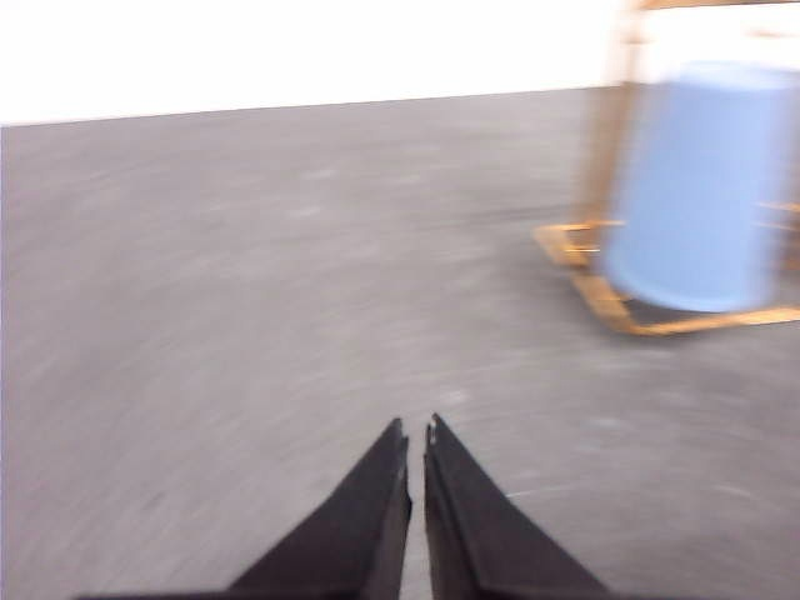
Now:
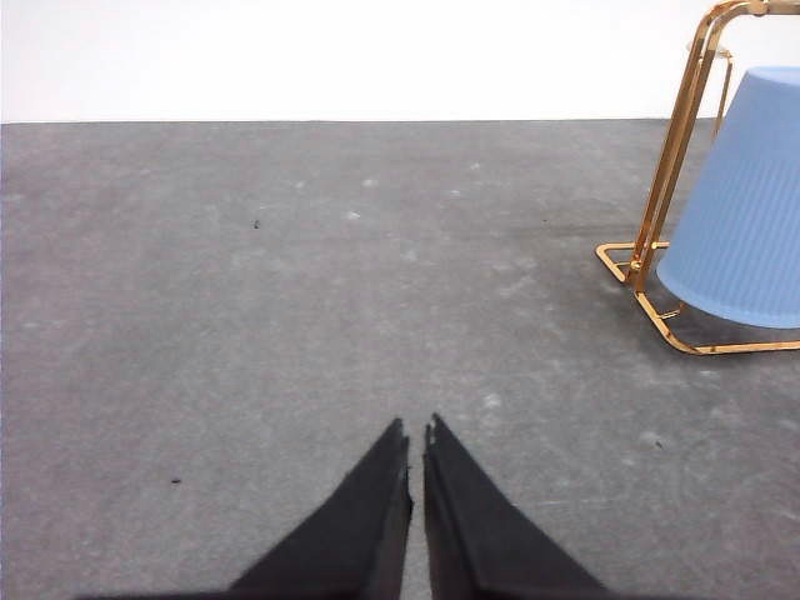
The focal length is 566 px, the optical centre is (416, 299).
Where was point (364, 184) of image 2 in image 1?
[317, 175]
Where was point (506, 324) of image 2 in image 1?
[468, 317]
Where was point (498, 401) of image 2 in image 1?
[464, 396]
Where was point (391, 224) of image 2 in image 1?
[351, 219]
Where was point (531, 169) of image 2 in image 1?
[485, 154]
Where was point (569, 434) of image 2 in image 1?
[531, 422]
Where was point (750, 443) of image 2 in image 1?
[695, 419]
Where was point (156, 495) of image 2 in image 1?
[140, 514]
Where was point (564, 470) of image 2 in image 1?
[528, 458]
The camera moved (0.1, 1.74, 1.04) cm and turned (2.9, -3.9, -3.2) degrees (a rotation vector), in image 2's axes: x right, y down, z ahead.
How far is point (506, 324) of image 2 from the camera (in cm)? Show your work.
In image 1: (468, 317)
Lens distortion: small
Corrected for the turn = (468, 317) rotated by (-2.9, 3.9, 3.2) degrees = (505, 350)
Shift in y = 350 - 324 = 26 px
Pixels from centre = 350 - 299 = 51 px
Depth = (focal length × move down - pixels from centre × move ahead) / shift = (566 × 1.74 - 51 × 1.04) / 26 = (984.84 - 53.04) / 26 = 931.8 / 26 = 35.8 cm
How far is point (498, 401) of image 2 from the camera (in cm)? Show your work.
In image 1: (464, 396)
Lens distortion: small
Corrected for the turn = (464, 396) rotated by (-2.9, 3.9, 3.2) degrees = (497, 430)
Shift in y = 430 - 401 = 29 px
Pixels from centre = 430 - 299 = 131 px
Depth = (focal length × move down - pixels from centre × move ahead) / shift = (566 × 1.74 - 131 × 1.04) / 29 = (984.84 - 136.24) / 29 = 848.6 / 29 = 29.3 cm
